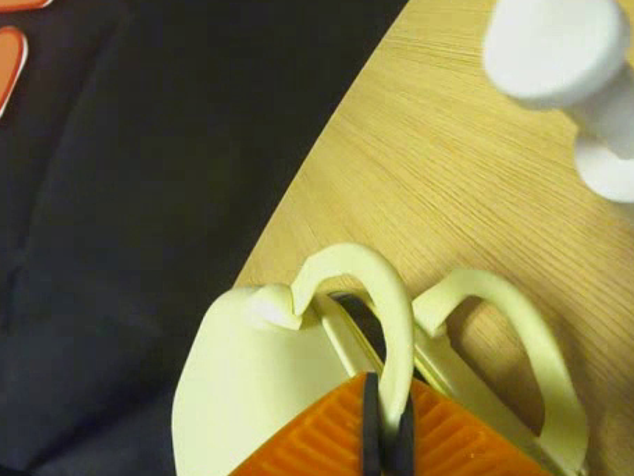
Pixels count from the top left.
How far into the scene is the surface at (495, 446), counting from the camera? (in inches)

3.8 in

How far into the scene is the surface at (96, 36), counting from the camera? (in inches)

15.9 in

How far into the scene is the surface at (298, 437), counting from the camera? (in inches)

4.2 in

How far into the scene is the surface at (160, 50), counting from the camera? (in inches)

17.3 in

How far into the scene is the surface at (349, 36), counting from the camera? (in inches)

18.8 in

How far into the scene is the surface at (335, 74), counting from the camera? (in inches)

20.2 in

